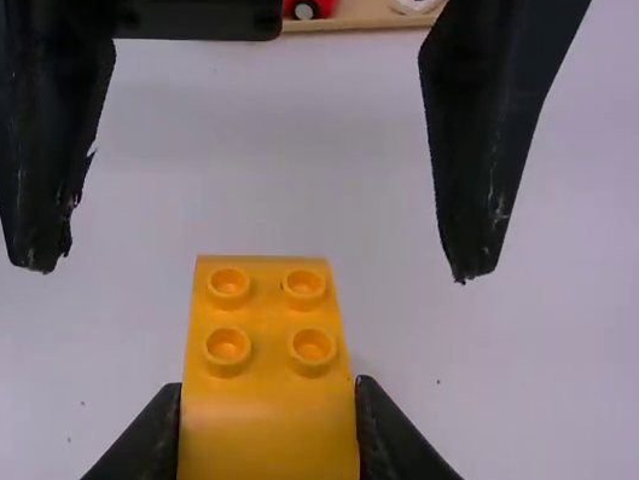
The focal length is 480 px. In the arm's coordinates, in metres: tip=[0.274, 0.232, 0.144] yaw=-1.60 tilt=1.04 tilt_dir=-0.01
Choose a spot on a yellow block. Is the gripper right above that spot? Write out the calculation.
Yellow block: pixel (268, 451)
Spot straight below the gripper: (270, 406)
Offset right in the image ≈ 0.000 m
Offset up in the image ≈ -0.010 m
Image right, in the arm's axes = (cos(yaw), sin(yaw)) = (cos(-1.60), sin(-1.60)) = (-0.029, -1.000)
Image up, in the arm's axes = (-sin(yaw), cos(yaw)) = (1.000, -0.029)
Move = offset right · image right + offset up · image up = 0.000 · (-0.029, -1.000) + (-0.010) · (1.000, -0.029) = (-0.010, 0.000) m
Goal = tip + move = (0.274, 0.232) + (-0.010, 0.000) = (0.264, 0.232) m
Distance to move = √((-0.010)² + 0.000²) = 0.010 m
Lined up (within 0.02 m)? 0.010 < 0.02, so yes
